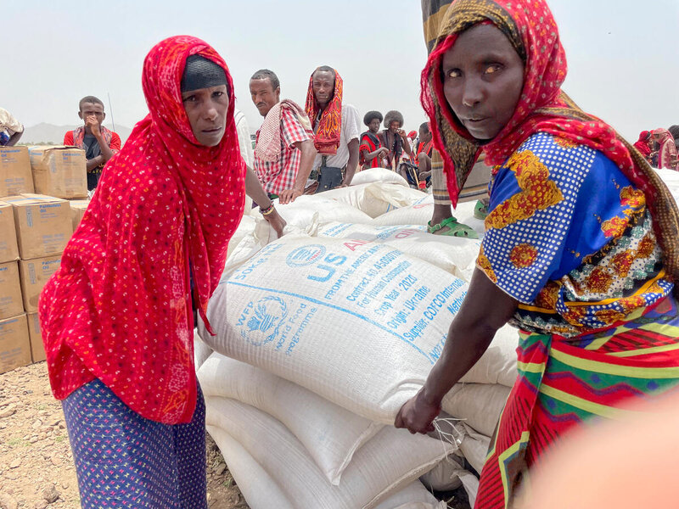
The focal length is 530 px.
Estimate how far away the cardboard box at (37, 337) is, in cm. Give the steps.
Endpoints: (30, 313), (39, 362)
Real size ≈ 28.0 cm
Size in pixels = sqrt((39 - 30)^2 + (362 - 313)^2) = 50 px
Depth = focal length * real size / size in pixels = 530 * 28.0 / 50 = 296.8 cm
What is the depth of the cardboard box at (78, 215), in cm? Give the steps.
Endpoints: (75, 199), (75, 230)
Real size ≈ 19.0 cm
Size in pixels = 230 - 199 = 31 px
Depth = focal length * real size / size in pixels = 530 * 19.0 / 31 = 324.8 cm
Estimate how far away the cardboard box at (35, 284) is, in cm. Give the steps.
Endpoints: (37, 258), (36, 312)
Real size ≈ 30.0 cm
Size in pixels = sqrt((37 - 36)^2 + (312 - 258)^2) = 54 px
Depth = focal length * real size / size in pixels = 530 * 30.0 / 54 = 294.4 cm
